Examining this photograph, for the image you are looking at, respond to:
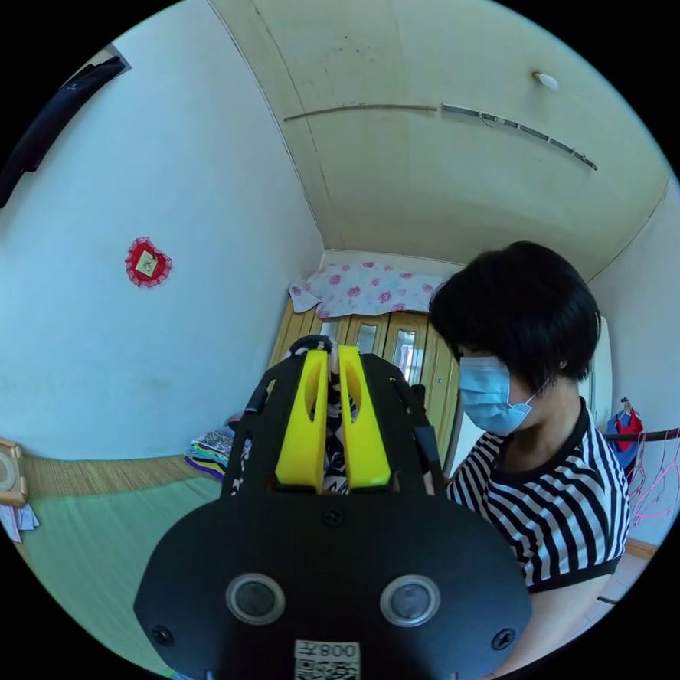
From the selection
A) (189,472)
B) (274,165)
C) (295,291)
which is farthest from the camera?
(295,291)

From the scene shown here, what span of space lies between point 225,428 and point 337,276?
209.4 cm

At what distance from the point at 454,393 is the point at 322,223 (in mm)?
2961

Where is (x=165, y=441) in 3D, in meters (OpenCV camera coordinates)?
(-1.282, 0.717, 1.140)

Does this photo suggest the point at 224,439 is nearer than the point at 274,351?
Yes

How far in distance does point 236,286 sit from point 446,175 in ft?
8.165

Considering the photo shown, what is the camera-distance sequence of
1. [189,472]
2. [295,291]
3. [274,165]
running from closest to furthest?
[189,472]
[274,165]
[295,291]

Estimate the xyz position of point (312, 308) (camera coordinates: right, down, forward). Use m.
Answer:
(-0.332, -0.379, 2.526)

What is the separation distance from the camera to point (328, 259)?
3.500 m

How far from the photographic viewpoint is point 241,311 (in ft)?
6.347

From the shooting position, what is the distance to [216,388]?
169.2 cm

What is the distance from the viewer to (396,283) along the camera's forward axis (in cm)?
231.1

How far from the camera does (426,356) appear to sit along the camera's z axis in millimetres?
2188

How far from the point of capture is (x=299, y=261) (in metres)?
2.872

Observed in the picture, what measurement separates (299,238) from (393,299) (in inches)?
61.48

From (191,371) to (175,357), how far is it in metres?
0.195

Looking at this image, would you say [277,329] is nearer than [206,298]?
No

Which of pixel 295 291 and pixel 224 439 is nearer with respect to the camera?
pixel 224 439

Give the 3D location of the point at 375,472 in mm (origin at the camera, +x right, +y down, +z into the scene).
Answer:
(12, 42, 60)

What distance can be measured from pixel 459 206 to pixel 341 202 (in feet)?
4.998

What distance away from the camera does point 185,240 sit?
3.868 feet

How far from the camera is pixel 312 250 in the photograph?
3.176m

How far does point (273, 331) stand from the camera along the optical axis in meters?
2.531
